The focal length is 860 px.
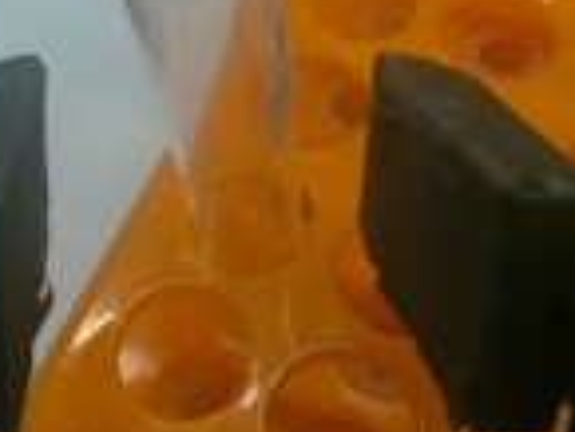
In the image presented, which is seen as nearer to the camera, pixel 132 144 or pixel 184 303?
pixel 184 303

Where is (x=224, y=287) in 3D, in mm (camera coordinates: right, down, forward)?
(-9, 10, 122)

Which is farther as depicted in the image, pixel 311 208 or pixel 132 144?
pixel 132 144

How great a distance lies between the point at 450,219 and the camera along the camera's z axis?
86 millimetres

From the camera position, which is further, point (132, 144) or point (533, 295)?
point (132, 144)

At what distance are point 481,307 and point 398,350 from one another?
3.8 centimetres

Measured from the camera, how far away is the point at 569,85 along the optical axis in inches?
5.42

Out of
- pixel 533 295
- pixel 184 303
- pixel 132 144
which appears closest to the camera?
pixel 533 295

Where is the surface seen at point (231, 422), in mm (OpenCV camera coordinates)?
(-8, 26, 113)

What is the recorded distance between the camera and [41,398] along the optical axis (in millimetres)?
114

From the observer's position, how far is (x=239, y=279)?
123 millimetres

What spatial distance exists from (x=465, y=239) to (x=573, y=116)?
6.0cm

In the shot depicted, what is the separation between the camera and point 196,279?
12.3 centimetres

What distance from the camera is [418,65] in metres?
0.102

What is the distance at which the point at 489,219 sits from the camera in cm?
7.9

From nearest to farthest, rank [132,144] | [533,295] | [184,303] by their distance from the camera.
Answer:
[533,295]
[184,303]
[132,144]

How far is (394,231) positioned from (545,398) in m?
0.023

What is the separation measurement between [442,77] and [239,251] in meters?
0.036

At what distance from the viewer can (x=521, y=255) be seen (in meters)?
0.079

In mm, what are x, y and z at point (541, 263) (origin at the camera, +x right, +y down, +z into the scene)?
(21, 4, 80)

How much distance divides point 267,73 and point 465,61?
68mm

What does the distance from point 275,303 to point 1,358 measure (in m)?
0.051

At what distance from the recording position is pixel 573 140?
0.436ft
